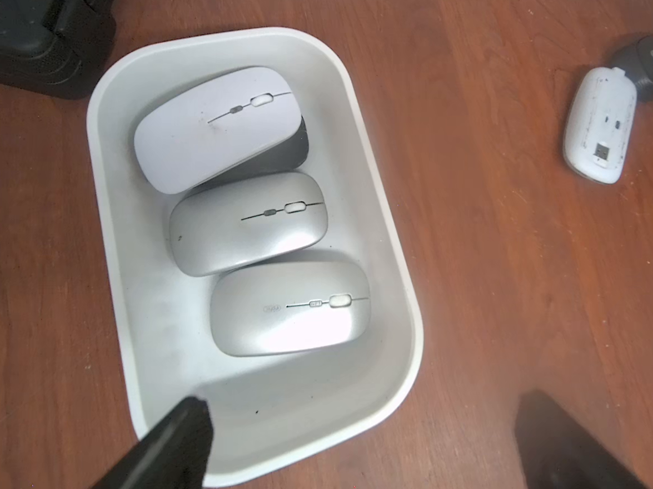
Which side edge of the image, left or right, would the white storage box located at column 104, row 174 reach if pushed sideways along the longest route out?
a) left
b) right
b
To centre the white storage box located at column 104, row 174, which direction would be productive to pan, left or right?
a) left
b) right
a
